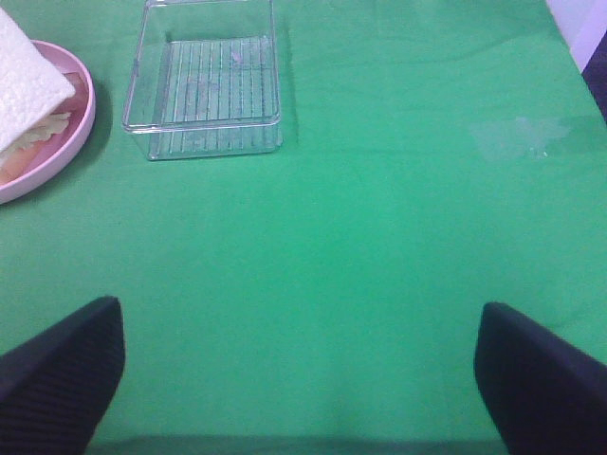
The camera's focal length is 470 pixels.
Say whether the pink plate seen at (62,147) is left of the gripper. yes
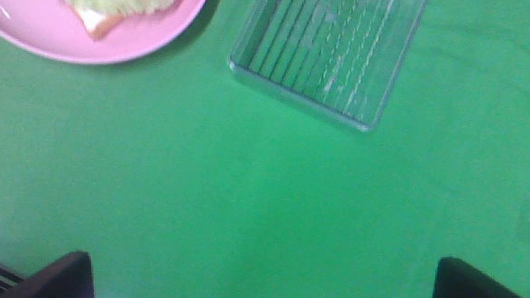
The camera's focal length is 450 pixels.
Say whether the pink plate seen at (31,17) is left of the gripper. yes
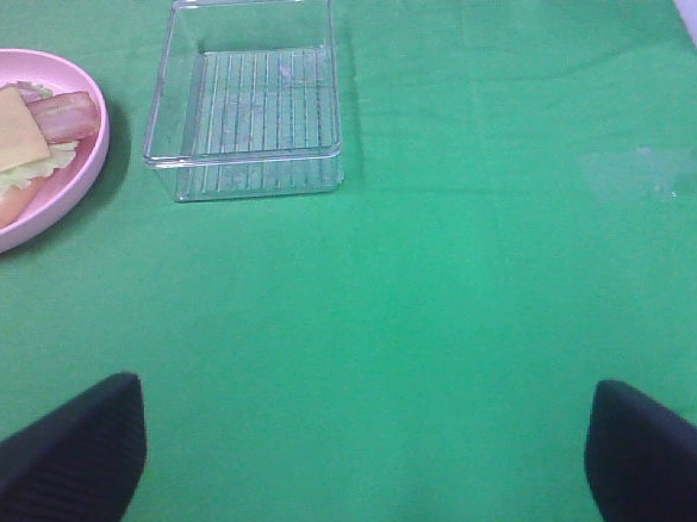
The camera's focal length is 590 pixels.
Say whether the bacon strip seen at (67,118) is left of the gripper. yes
